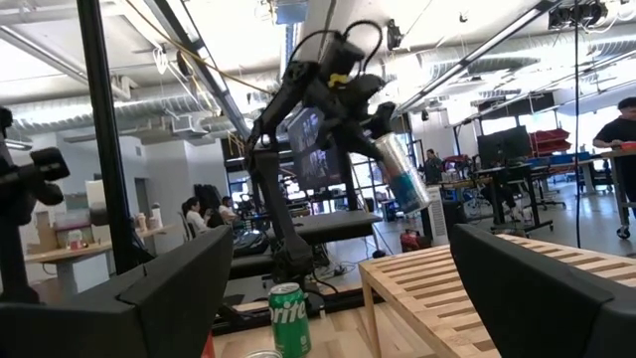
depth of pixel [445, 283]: 0.36 m
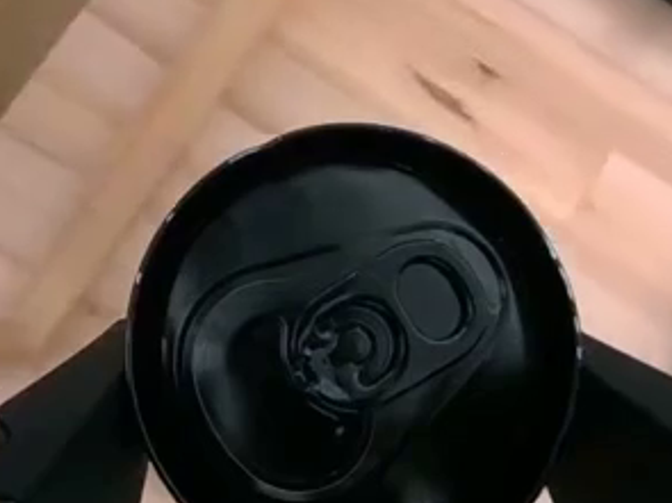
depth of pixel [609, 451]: 0.08 m
